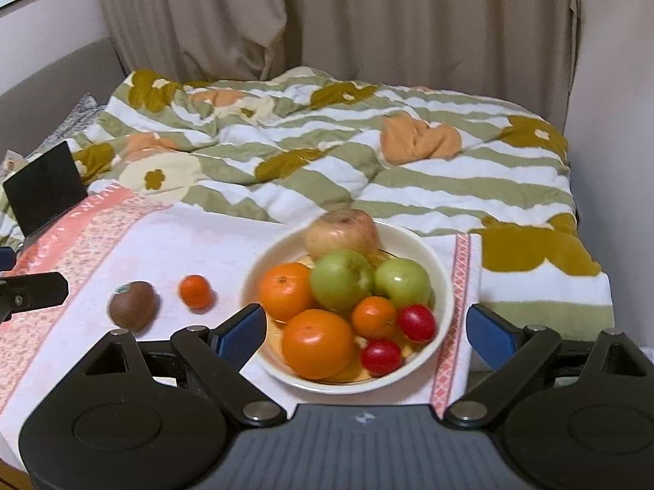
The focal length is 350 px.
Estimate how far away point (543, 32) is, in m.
1.072
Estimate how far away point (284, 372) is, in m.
0.262
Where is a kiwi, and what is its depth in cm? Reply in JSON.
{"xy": [133, 305], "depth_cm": 30.9}
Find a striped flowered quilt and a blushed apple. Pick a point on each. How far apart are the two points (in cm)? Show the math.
Striped flowered quilt: at (311, 161), depth ~ 86.1 cm
Blushed apple: at (341, 234), depth ~ 33.0 cm
Gap across the image ~ 20.0 cm
Depth gap = 86.1 - 33.0 = 53.1 cm
Total distance = sqrt(gap across the image**2 + depth gap**2) = sqrt(20.0**2 + 53.1**2) = 56.7 cm
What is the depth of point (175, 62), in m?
1.424
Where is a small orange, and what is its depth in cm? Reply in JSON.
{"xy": [196, 291], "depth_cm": 33.5}
